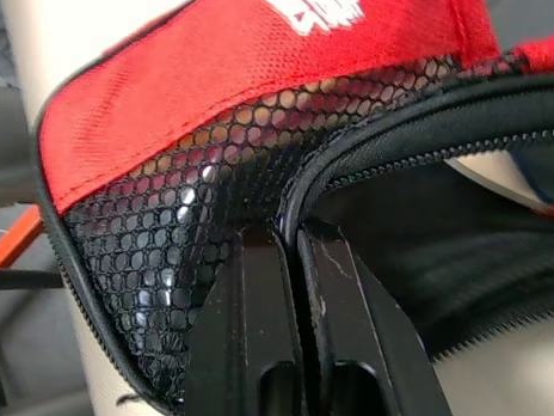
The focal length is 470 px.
Operator: Depth-wise, point column 336, row 371 or point column 314, row 1: which comes first?
A. point column 314, row 1
B. point column 336, row 371
Robot: B. point column 336, row 371
Operator: how about point column 361, row 165, is it farther than 80 mm from the camera
A. Yes
B. No
Robot: A. Yes
Operator: Guess how far point column 414, row 67 is from the lens.
A. 63 mm
B. 107 mm
Robot: B. 107 mm
Operator: Answer this for the image: point column 115, row 18 closer to the camera than point column 506, row 385?
A. No
B. Yes
Robot: A. No
Operator: For this image, determine the depth of point column 202, row 8.
A. 60 mm
B. 235 mm
C. 119 mm
D. 465 mm
Robot: C. 119 mm
Operator: Next, the distance between point column 314, row 1 and point column 115, row 18.
A. 96 mm
B. 702 mm
C. 186 mm
D. 362 mm
Robot: A. 96 mm
Operator: In the actual world, point column 414, row 67 is how far from point column 506, row 385?
A. 135 mm
B. 212 mm
C. 86 mm
Robot: C. 86 mm
Operator: How far do you reckon point column 336, row 371 is from point column 202, row 8?
A. 96 mm
B. 52 mm
C. 175 mm
D. 29 mm
Robot: A. 96 mm
